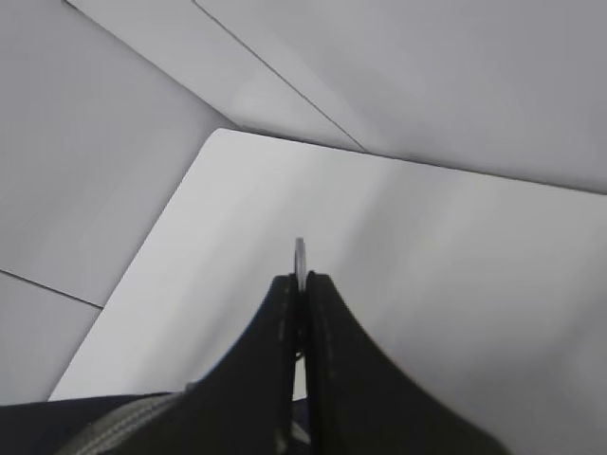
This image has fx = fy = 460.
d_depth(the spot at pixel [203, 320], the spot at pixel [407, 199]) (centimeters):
15
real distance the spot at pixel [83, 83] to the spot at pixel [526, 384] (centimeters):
67
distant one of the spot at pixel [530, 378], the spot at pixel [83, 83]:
spot at pixel [83, 83]
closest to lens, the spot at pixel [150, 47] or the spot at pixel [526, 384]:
spot at pixel [526, 384]
